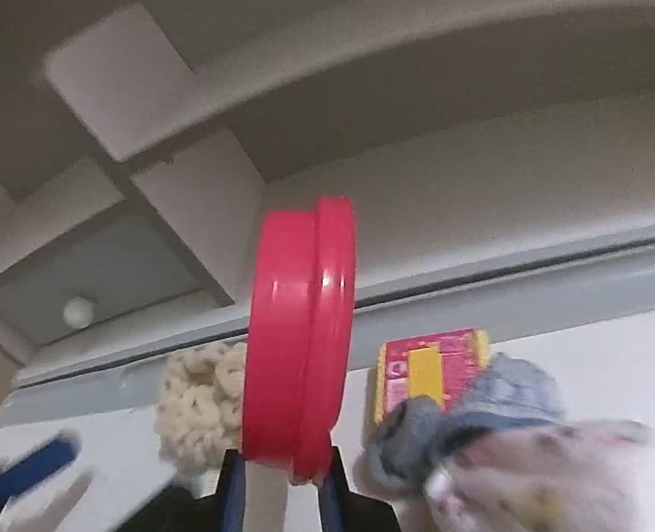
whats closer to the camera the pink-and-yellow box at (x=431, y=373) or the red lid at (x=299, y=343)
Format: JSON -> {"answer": "red lid"}
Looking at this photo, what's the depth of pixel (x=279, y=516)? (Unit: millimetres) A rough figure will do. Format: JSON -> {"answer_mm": 191}
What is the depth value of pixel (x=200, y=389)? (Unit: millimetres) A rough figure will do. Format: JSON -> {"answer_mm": 227}
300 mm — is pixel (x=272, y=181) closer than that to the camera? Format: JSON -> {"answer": false}
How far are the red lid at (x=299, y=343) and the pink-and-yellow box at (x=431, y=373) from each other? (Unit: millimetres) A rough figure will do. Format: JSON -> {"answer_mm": 122}
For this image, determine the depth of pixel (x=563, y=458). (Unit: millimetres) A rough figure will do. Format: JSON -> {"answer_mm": 120}
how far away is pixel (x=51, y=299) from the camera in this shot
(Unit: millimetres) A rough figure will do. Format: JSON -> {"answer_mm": 333}
